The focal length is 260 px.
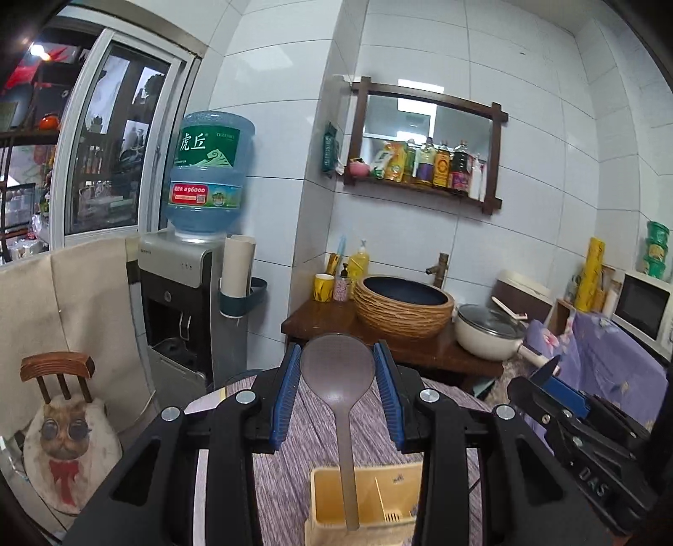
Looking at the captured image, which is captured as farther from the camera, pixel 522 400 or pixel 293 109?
pixel 293 109

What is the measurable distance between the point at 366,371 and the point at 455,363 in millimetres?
764

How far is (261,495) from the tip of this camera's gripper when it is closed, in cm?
32.9

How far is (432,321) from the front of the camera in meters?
0.799

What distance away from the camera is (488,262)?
1078 millimetres

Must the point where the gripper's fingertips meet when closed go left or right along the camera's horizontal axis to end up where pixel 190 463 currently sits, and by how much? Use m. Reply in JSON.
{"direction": "left", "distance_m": 0.045}

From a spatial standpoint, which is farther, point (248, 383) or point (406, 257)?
point (406, 257)

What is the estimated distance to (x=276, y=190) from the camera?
32.22 inches

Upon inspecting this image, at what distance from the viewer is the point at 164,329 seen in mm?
769

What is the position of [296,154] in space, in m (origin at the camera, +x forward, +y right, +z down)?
(0.775, -0.135, -0.423)

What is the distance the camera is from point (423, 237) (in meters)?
1.128

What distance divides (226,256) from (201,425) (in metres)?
0.665

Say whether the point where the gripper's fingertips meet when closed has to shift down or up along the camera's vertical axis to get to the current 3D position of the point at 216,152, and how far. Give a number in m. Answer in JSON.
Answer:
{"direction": "up", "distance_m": 0.407}

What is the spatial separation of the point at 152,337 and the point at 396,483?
0.919m

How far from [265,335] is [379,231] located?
677 mm

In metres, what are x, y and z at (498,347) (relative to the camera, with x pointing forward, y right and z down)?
(0.701, 0.523, 0.212)

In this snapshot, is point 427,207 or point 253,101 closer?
point 253,101

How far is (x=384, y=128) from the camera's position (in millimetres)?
1050

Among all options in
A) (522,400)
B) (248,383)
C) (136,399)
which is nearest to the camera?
(522,400)

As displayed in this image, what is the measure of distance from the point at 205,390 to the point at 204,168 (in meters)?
0.700

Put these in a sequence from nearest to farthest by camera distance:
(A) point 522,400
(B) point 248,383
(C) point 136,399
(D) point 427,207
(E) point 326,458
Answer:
(A) point 522,400 < (E) point 326,458 < (B) point 248,383 < (C) point 136,399 < (D) point 427,207

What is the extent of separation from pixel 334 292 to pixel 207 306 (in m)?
0.580

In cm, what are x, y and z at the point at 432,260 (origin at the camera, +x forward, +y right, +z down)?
(114.0, 43.9, -10.1)

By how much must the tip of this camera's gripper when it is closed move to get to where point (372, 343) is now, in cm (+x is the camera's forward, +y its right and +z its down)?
(67.7, 11.2, 16.1)

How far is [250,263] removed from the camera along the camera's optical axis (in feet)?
2.261

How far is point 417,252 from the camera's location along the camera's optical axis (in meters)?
1.147

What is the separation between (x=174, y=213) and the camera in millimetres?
657
